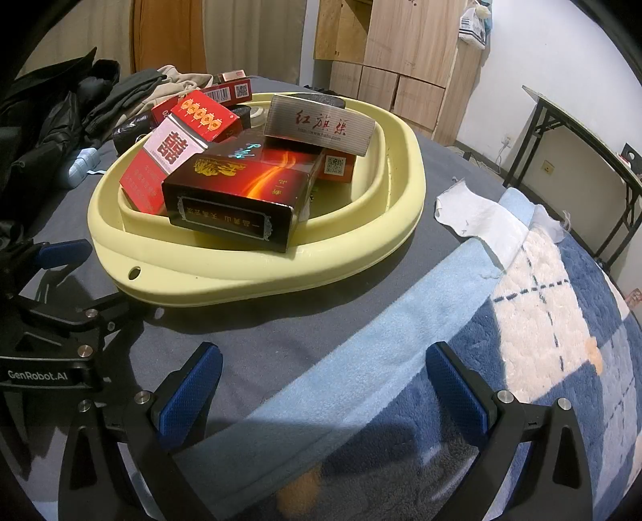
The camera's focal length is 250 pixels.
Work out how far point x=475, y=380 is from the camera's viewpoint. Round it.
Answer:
Approx. 0.07 meters.
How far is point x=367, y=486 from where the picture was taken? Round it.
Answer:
Approx. 0.07 meters.
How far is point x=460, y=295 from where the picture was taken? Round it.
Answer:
Approx. 0.12 meters.
